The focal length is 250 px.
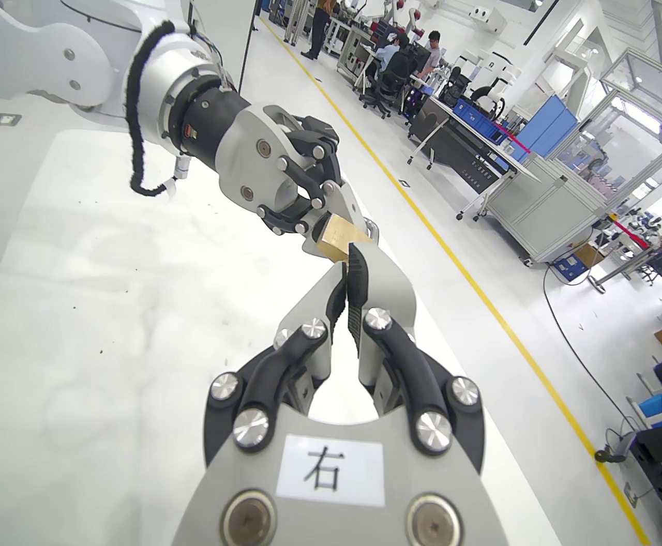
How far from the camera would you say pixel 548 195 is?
2274 mm

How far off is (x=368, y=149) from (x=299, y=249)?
2853 millimetres

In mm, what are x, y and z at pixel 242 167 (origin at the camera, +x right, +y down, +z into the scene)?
(-59, -64, 169)

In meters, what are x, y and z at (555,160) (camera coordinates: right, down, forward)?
(2.214, -0.963, 2.229)

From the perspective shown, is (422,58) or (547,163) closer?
(547,163)

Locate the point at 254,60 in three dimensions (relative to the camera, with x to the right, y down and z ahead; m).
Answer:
(-1.092, -2.978, 3.525)

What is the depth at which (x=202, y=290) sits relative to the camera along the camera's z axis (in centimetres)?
33.0

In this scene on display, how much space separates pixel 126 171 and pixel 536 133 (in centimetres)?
678.8

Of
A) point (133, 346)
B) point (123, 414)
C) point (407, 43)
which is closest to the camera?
point (123, 414)

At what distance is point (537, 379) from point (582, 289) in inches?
79.35

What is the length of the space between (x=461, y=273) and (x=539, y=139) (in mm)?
5046

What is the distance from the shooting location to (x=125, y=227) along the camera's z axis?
349 mm

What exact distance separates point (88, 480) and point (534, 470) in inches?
68.26

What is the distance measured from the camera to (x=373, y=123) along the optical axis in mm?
3659

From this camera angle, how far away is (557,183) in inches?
86.90

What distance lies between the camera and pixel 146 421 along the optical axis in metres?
0.224

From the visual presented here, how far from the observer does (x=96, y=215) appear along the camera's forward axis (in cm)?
34.5

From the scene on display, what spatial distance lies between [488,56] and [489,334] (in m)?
3.710

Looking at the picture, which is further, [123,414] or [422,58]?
[422,58]

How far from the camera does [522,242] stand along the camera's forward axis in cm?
251.8

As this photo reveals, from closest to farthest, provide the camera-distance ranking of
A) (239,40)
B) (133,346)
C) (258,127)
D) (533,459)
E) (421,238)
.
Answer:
(258,127) → (133,346) → (533,459) → (239,40) → (421,238)

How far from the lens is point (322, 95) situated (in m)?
3.630
